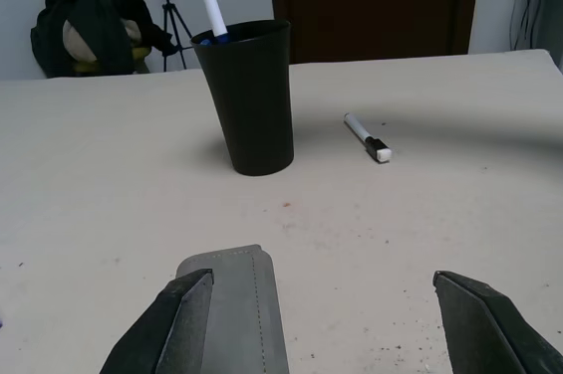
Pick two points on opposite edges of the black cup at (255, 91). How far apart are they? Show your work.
Physical span: about 13.3 cm
Edges: (238, 23), (275, 171)
Span in the image = sqrt((275 - 238)^2 + (171 - 23)^2) = 153 px
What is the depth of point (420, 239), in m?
0.257
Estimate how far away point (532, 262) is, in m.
0.227
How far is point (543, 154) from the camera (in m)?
0.317
